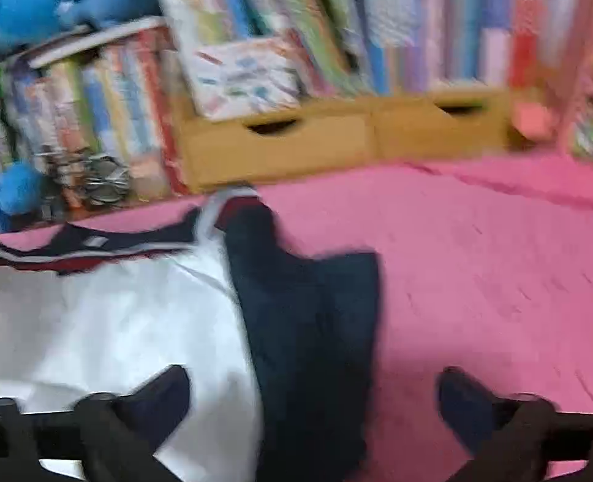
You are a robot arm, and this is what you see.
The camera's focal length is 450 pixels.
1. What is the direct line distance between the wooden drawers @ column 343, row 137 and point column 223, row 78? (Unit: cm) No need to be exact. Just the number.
16
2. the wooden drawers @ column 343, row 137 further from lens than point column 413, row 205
yes
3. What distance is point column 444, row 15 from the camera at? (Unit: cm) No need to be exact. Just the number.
51
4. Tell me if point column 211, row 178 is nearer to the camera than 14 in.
no
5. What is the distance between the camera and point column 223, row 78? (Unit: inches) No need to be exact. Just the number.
21
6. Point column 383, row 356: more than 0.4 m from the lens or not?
no
